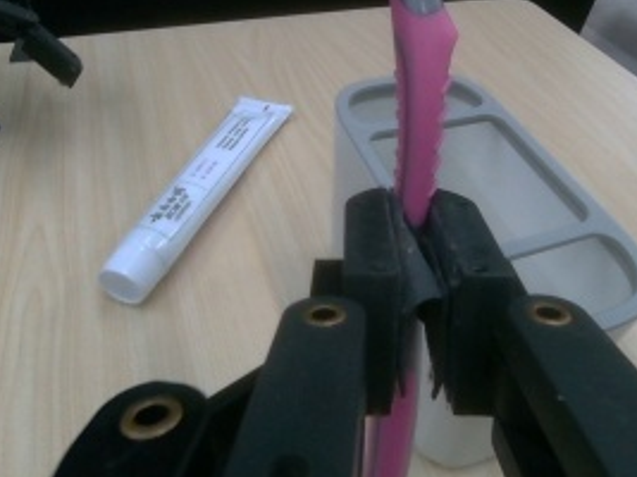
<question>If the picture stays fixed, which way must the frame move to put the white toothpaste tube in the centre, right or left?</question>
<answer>left</answer>
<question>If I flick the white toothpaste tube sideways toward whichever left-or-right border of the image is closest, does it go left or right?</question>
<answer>left</answer>
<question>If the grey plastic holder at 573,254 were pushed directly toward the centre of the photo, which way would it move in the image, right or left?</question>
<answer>left</answer>
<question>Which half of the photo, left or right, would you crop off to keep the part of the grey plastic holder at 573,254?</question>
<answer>left</answer>
